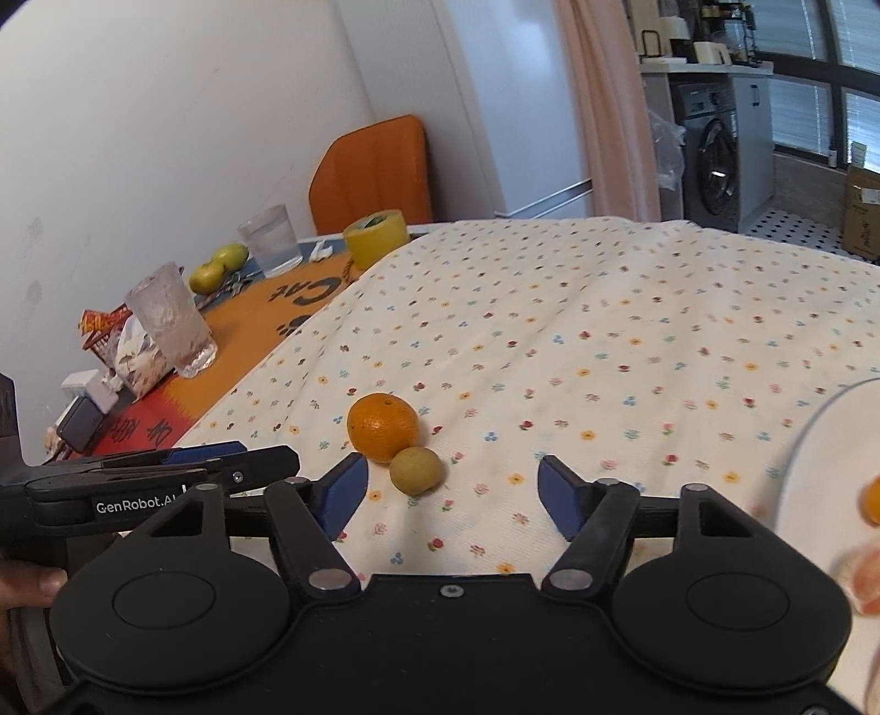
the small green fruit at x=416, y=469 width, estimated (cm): 2.8
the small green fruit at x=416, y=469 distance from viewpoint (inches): 8.2
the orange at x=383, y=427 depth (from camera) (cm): 22.3
